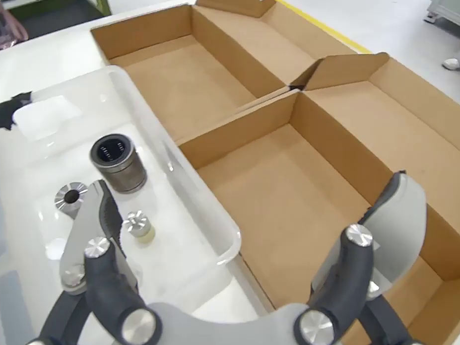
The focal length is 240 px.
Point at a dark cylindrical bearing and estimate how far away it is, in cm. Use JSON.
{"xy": [119, 163], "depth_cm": 27.2}
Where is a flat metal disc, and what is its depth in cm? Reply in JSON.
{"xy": [69, 196], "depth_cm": 27.1}
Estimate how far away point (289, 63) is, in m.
0.428
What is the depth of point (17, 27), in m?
0.776
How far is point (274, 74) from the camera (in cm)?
38.2
